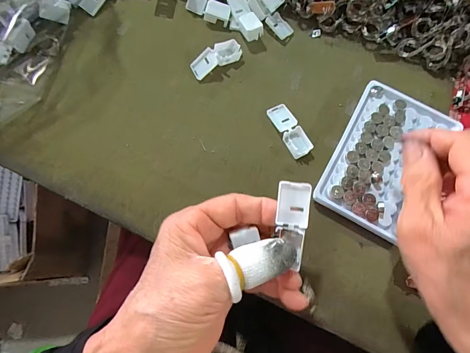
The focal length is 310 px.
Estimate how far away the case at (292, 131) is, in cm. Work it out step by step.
Edge pixels: (275, 106), (305, 155)
Physical span ~ 5.4 cm
Span in the image = sqrt((305 - 275)**2 + (155 - 106)**2) = 57 px
Depth = focal length * physical span / span in the image = 310 * 5.4 / 57 = 29.4 cm
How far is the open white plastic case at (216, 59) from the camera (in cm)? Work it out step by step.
Edge pixels: (191, 70), (240, 45)
Physical span ~ 5.4 cm
Span in the image = sqrt((240 - 191)**2 + (70 - 45)**2) = 55 px
Depth = focal length * physical span / span in the image = 310 * 5.4 / 55 = 30.4 cm
